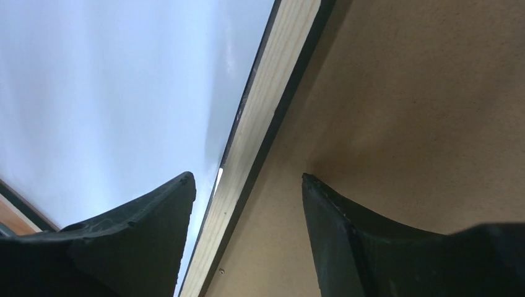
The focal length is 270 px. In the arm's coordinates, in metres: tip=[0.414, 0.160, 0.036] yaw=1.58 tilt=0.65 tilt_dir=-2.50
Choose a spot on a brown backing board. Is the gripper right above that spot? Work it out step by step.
Brown backing board: at (403, 125)
Spot straight below the gripper: (259, 169)
Error right in the image ≈ 0.073 m
Error up in the image ≈ 0.035 m
Image right, in the arm's axes = (cos(yaw), sin(yaw)) = (cos(1.58), sin(1.58)) = (-0.009, 1.000)
Image up, in the arm's axes = (-sin(yaw), cos(yaw)) = (-1.000, -0.009)
Move = error right × image right + error up × image up = 0.073 × (-0.009, 1.000) + 0.035 × (-1.000, -0.009) = (-0.036, 0.073) m
Goal = tip + move = (0.414, 0.160) + (-0.036, 0.073) = (0.378, 0.233) m
Distance to move = √((-0.036)² + 0.073²) = 0.081 m
Lined up (within 0.02 m)? 0.081 ≥ 0.02, so no
